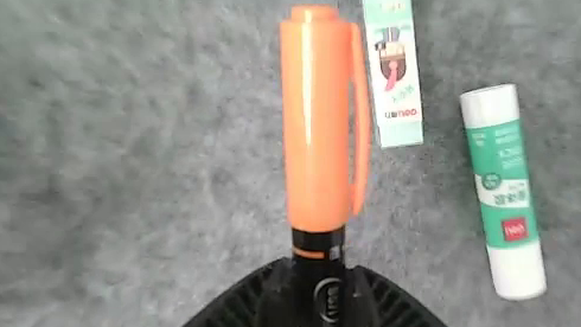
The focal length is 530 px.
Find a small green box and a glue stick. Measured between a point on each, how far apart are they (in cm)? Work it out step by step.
Small green box: pixel (391, 57), depth ≈ 18.6 cm
Glue stick: pixel (503, 191), depth ≈ 19.7 cm
Gap across the image ≈ 6.3 cm
Depth gap = 19.7 − 18.6 = 1.1 cm
Distance = √(gap across the image² + depth gap²) = √(6.3² + 1.1²) = 6.4 cm
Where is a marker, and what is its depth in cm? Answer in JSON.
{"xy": [321, 134], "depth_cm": 11.2}
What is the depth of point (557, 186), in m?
0.218
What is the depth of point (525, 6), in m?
0.205
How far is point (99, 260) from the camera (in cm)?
20.1
